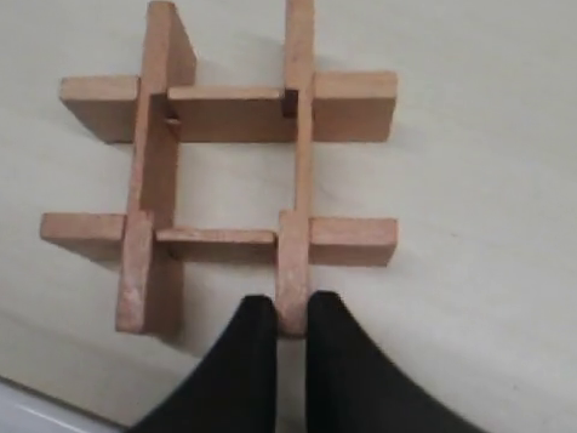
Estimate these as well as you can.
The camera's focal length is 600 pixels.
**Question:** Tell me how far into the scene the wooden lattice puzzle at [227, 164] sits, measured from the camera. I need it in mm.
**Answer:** Estimated at 156 millimeters.

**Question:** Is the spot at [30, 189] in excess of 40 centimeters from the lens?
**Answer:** nope

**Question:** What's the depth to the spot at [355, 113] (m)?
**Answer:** Its depth is about 0.140 meters.

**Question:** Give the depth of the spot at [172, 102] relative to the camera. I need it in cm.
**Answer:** Looks like 13.7 centimeters.

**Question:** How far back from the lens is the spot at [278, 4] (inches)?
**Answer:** Depth: 6.6 inches.

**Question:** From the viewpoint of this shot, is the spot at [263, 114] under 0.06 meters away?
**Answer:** nope

